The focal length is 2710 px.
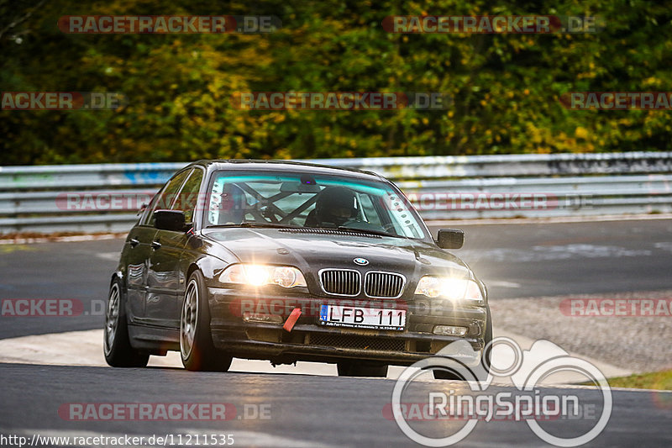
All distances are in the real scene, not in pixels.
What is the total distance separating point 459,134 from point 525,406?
40.1 m

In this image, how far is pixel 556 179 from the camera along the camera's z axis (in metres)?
45.4

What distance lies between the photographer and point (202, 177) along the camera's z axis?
19.6m

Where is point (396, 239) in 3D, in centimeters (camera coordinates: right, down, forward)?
(42, 11, 1873)

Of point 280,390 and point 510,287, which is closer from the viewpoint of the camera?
point 280,390

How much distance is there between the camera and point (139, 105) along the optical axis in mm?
48656

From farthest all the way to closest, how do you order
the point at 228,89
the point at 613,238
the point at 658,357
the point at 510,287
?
the point at 228,89 > the point at 613,238 > the point at 510,287 > the point at 658,357

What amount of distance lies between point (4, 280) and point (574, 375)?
8.41 metres

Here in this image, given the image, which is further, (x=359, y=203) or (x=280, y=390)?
(x=359, y=203)

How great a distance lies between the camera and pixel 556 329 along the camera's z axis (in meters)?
26.8

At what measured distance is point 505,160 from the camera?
45781 millimetres

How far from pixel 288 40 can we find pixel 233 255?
35195mm

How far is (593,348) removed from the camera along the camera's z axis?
25437mm

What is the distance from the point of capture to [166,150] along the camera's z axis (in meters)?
48.3

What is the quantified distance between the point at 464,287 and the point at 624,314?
11450 millimetres

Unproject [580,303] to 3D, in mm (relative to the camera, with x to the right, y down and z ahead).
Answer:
(2655, 865, 29391)

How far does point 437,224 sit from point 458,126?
11849 mm

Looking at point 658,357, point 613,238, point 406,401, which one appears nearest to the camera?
point 406,401

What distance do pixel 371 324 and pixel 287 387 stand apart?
1903mm

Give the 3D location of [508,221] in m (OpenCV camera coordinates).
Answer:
(2.79, -0.04, 43.84)

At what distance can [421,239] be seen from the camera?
19.4 m

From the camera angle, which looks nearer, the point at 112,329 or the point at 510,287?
the point at 112,329

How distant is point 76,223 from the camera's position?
131ft
